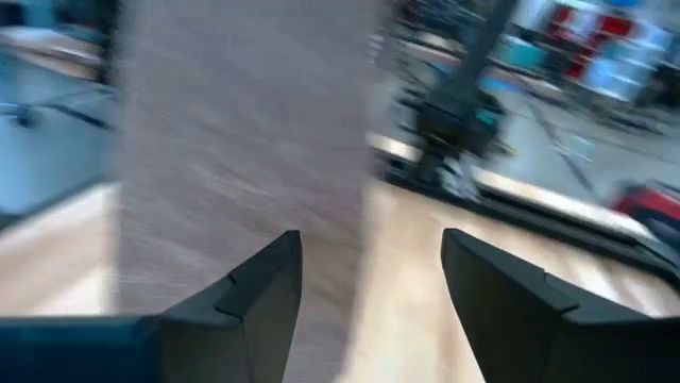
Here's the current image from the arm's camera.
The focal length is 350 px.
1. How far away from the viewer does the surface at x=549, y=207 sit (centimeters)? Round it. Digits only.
56
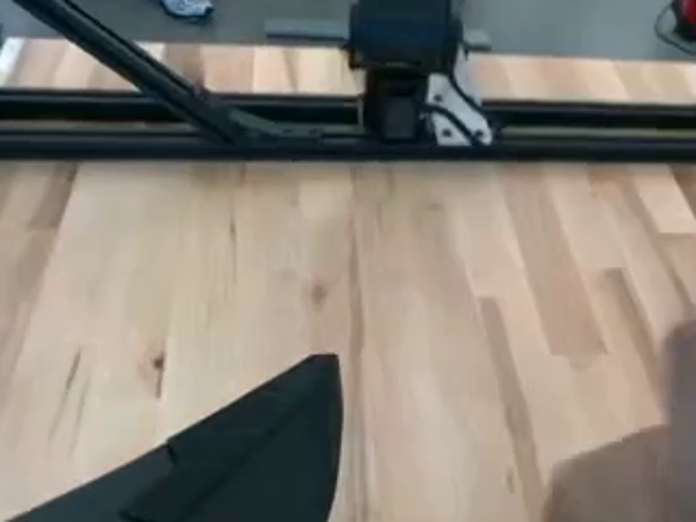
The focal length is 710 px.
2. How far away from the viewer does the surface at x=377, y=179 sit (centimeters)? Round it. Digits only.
62
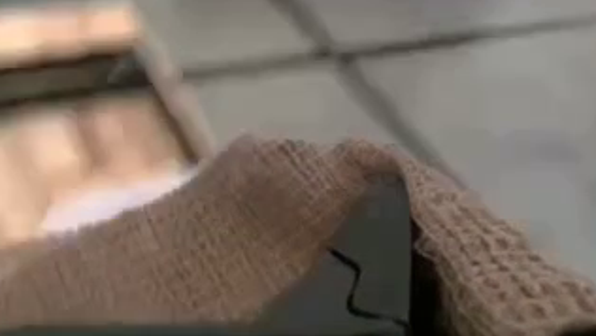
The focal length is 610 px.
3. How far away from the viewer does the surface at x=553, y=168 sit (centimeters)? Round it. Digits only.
214
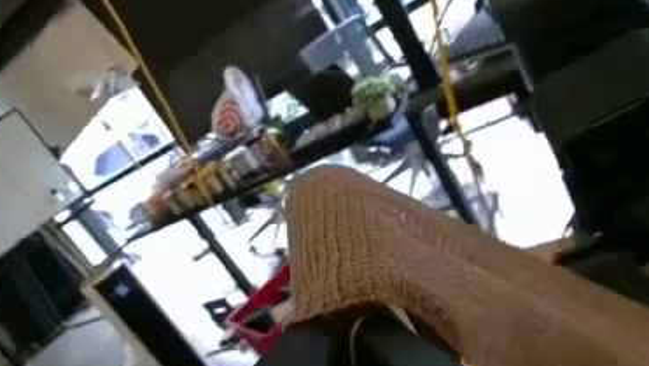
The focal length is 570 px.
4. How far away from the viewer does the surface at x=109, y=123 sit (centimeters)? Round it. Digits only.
431
